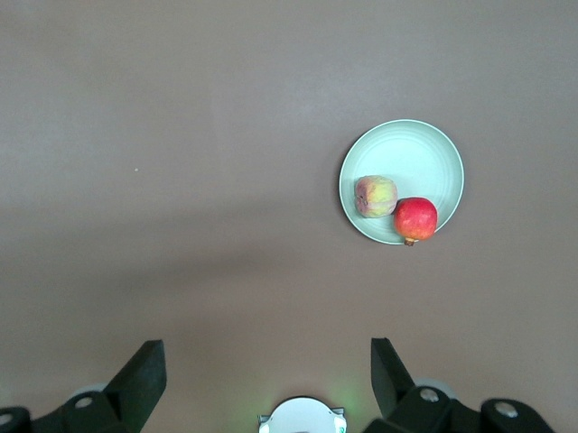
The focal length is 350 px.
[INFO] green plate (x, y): (415,159)
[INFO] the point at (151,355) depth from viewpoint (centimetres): 13.5
